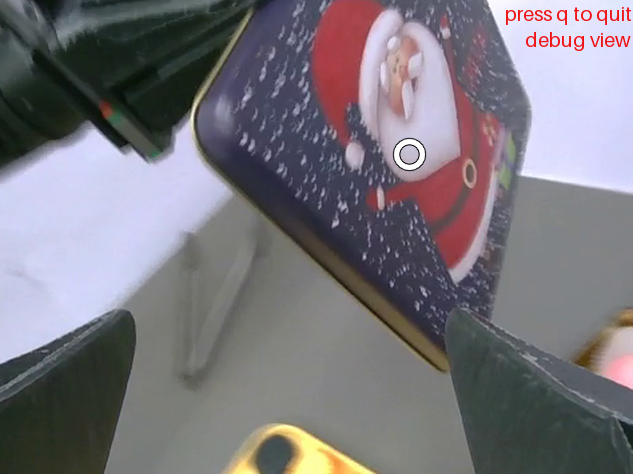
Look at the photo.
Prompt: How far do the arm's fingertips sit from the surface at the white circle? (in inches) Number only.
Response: 3.7

